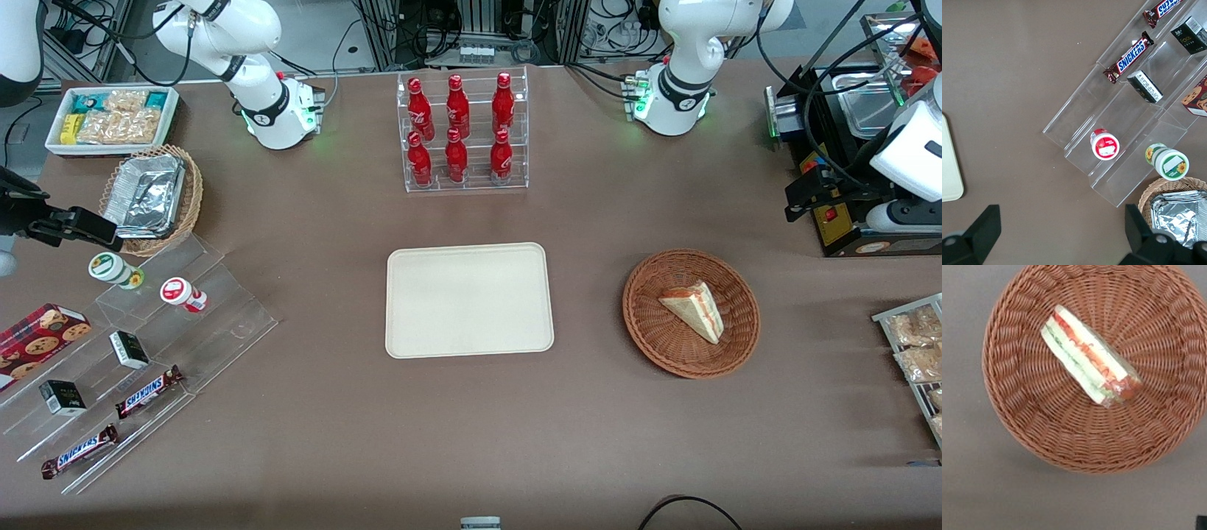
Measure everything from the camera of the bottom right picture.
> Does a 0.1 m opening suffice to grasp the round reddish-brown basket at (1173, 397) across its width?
No.
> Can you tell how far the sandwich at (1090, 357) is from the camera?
Its depth is about 0.512 m.
